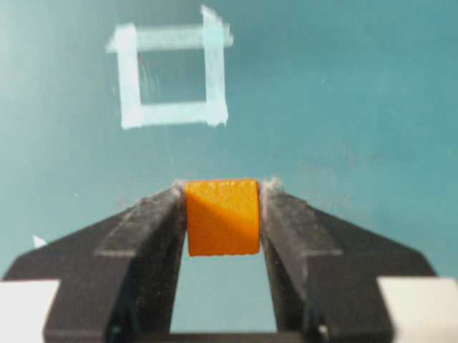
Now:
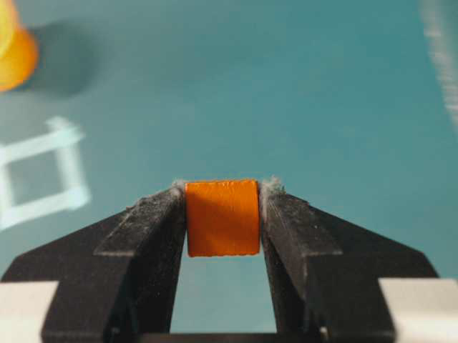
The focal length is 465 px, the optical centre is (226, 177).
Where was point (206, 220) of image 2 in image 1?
moved
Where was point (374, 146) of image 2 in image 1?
out of view
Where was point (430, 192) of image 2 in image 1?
out of view
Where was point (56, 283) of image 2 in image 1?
on the gripper
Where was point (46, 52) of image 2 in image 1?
out of view
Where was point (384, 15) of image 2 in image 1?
out of view
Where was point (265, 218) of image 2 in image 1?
moved
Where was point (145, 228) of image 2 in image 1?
on the gripper
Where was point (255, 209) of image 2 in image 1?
moved
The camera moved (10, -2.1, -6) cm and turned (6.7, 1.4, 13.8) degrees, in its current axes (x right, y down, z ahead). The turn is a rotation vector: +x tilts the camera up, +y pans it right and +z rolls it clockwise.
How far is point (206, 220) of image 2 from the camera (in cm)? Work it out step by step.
Match in image 1: it moved, so can't triangulate
Depth by eye ~ 13.9 cm
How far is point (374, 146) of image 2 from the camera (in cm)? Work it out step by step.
Match in image 1: out of view, so can't triangulate
Depth by eye ~ 36.4 cm
